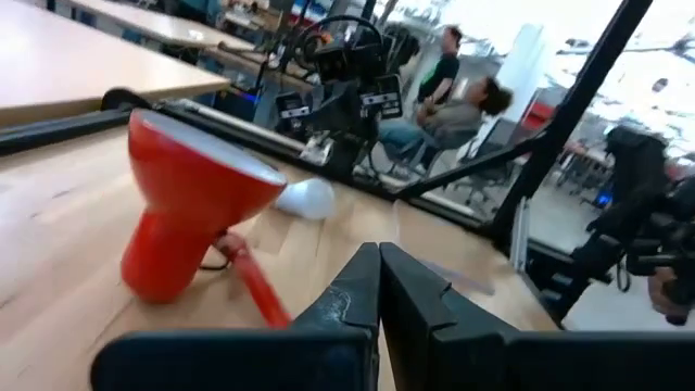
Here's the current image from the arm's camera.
| viewer distance to pixel (65, 84) | 612 millimeters. |
| lens-to-small white lightbulb at (307, 198) distance | 515 millimeters. |
| viewer distance to pixel (388, 277) | 86 millimeters. |
| pixel (194, 72) depth value | 1140 millimeters. |
| pixel (256, 26) depth | 3514 millimeters. |
| pixel (161, 134) camera depth | 217 millimeters. |
| pixel (228, 70) distance from lens | 2266 millimeters. |
